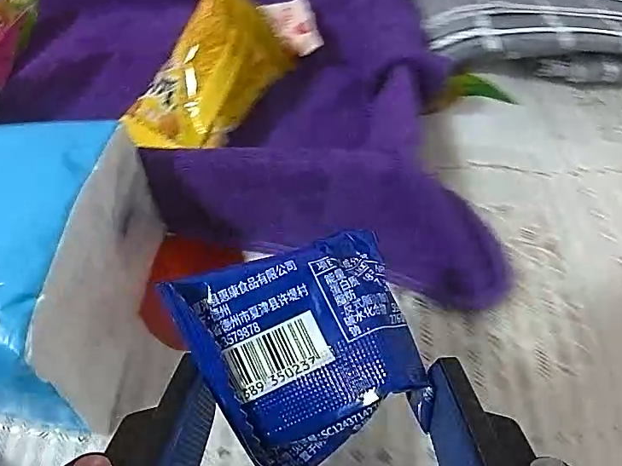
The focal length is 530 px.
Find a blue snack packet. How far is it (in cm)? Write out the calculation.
Location: (299, 341)
Edge pixels: (264, 258), (336, 448)
Span in pixels = sqrt((336 - 264)^2 + (448 - 258)^2) = 203 px
True span ≈ 4.6 cm
Distance from the camera = focal length * true span / span in pixels = 530 * 4.6 / 203 = 12.0 cm
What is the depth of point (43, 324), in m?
0.119
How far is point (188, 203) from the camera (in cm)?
18.6
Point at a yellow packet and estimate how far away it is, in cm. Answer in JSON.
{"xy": [227, 56], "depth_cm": 21.1}
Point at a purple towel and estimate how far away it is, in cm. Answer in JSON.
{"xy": [322, 157], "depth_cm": 17.3}
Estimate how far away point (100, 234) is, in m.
0.149
